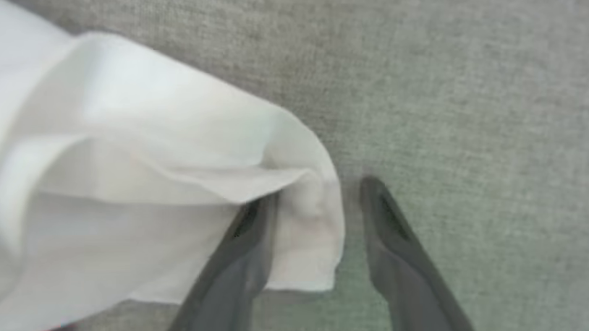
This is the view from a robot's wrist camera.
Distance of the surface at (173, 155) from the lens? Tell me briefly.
The range from the camera to the surface at (173, 155) is 8.8 centimeters.
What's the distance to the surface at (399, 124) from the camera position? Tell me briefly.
Measured from the camera, the surface at (399, 124) is 9.0 centimeters away.
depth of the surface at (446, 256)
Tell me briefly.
The range from the camera to the surface at (446, 256) is 9.9 centimeters.
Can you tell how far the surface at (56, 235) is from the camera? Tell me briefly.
The surface at (56, 235) is at a depth of 8.5 centimeters.
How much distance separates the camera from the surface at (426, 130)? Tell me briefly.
The surface at (426, 130) has a depth from the camera of 9.1 centimeters.
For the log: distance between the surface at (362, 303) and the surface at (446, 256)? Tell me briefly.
Between the surface at (362, 303) and the surface at (446, 256), the distance is 2.8 centimeters.
